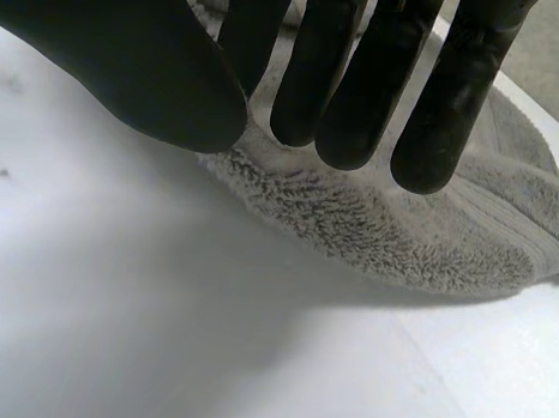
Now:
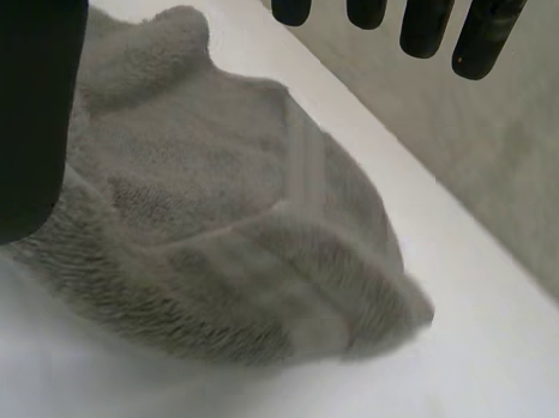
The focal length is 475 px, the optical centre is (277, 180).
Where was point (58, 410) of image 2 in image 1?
[385, 307]
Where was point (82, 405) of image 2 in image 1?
[397, 304]
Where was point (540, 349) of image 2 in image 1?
out of view
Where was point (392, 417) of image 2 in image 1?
out of view
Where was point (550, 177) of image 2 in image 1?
out of view
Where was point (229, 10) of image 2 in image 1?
out of view
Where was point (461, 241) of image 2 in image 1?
out of view
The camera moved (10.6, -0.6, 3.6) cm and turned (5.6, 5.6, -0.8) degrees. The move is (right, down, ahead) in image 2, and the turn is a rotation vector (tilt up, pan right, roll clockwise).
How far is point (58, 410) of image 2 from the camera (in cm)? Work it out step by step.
Match in image 1: (385, 307)
Lens distortion: small
Corrected for the turn = (385, 307) rotated by (-5.6, -5.6, 0.8) degrees = (338, 357)
Disparity in x = 338 − 58 = 280 px
Pixels from centre = 338 − 277 = 61 px
Depth = (focal length × move right − pixels from centre × move ahead) / disparity = (475 × 10.6 − 61 × 3.6) / 280 = (5035 − 219.6) / 280 = 4815.4 / 280 = 17.2 cm
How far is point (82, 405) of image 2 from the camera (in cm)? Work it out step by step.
Match in image 1: (397, 304)
Lens distortion: small
Corrected for the turn = (397, 304) rotated by (-5.6, -5.6, 0.8) degrees = (349, 353)
Disparity in x = 349 − 82 = 267 px
Pixels from centre = 349 − 277 = 72 px
Depth = (focal length × move right − pixels from centre × move ahead) / disparity = (475 × 10.6 − 72 × 3.6) / 267 = (5035 − 259.2) / 267 = 4775.8 / 267 = 17.9 cm
